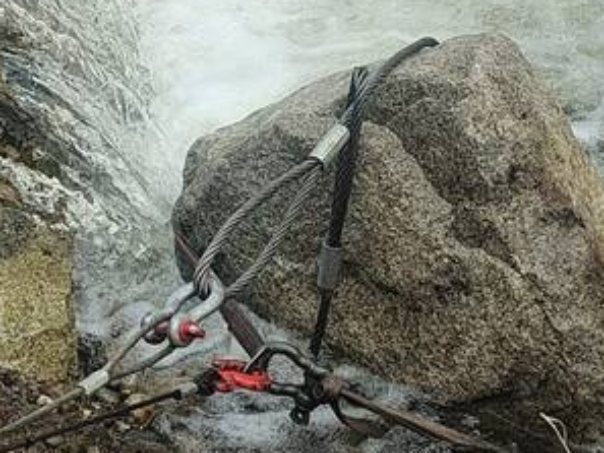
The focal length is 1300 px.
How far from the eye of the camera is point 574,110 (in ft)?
20.0

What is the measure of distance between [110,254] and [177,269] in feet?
0.90

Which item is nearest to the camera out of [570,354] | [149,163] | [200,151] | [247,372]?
[247,372]

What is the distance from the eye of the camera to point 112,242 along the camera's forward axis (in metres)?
5.23

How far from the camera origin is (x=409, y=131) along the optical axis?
436cm

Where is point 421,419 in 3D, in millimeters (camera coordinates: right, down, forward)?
(383, 615, 4190)

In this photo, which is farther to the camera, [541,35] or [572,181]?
[541,35]

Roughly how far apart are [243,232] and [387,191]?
643mm

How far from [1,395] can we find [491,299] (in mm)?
1607

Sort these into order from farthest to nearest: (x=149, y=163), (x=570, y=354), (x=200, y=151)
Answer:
1. (x=149, y=163)
2. (x=200, y=151)
3. (x=570, y=354)

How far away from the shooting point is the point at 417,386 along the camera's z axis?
4.44 meters

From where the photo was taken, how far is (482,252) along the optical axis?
4.27 meters

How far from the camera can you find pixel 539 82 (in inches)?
180

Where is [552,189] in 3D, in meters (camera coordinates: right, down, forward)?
(0.83, -0.12, 4.31)

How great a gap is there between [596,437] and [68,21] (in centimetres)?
338

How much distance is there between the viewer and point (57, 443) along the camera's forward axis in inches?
160

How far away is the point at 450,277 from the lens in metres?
4.30

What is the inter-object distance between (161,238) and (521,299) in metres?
1.74

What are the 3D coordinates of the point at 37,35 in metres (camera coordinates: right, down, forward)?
(-1.22, -0.88, 5.99)

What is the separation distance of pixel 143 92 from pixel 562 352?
121 inches

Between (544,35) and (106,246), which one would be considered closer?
(106,246)

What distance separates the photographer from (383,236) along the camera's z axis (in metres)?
4.35

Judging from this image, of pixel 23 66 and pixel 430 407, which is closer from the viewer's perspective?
pixel 430 407
